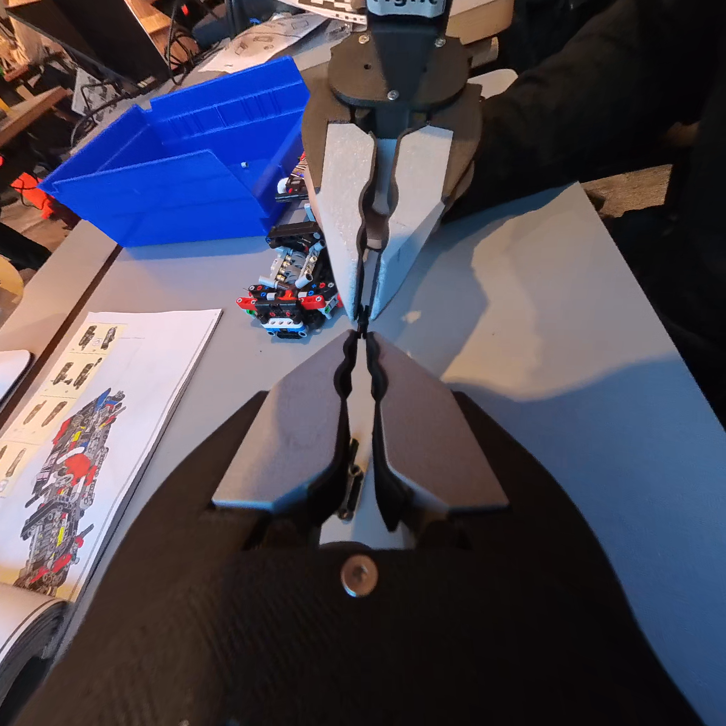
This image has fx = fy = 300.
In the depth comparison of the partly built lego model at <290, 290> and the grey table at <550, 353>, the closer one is the grey table.
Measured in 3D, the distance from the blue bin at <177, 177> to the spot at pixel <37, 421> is 27.8 centimeters.
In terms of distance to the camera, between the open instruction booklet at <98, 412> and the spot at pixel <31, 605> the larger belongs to the open instruction booklet at <98, 412>.
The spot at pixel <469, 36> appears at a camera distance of 40.9 centimeters.
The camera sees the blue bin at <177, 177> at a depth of 31.1 centimeters.
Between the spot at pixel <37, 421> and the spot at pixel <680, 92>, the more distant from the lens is the spot at pixel <37, 421>.
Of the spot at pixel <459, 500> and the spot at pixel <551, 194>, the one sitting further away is the spot at pixel <551, 194>.
